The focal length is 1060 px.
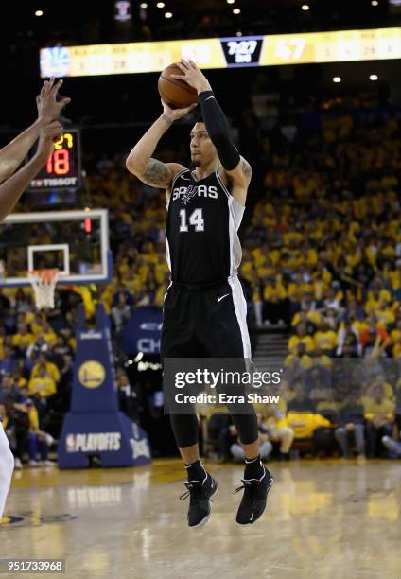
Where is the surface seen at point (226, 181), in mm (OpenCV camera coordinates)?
(157, -653, 6375)

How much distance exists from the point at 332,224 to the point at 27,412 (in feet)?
29.4

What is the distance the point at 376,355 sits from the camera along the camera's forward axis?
643 inches

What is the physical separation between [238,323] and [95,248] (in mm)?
9240

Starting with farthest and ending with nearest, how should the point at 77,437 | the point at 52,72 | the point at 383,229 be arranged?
the point at 383,229
the point at 77,437
the point at 52,72

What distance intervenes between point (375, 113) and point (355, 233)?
225 inches

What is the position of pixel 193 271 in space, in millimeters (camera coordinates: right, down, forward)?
(-42, -109, 6270)

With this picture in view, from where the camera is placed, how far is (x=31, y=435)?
17109mm

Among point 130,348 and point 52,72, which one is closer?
point 52,72

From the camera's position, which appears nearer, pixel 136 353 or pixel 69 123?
pixel 69 123

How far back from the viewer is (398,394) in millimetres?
15438

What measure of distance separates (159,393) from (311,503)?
7.38 m

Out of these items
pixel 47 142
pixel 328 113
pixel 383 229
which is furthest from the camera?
pixel 328 113

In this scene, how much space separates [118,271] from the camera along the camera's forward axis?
22125 mm

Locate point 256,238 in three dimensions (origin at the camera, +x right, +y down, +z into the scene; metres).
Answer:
(1.22, -1.10, 22.97)

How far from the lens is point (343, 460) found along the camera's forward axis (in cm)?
1582

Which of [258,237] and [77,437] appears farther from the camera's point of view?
[258,237]

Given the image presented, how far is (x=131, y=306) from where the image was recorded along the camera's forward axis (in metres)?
19.9

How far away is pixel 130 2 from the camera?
900 inches

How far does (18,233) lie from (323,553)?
354 inches

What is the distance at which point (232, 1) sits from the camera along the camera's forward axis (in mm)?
23719

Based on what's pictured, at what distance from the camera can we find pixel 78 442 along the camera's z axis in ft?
54.1

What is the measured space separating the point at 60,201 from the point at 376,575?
351 inches
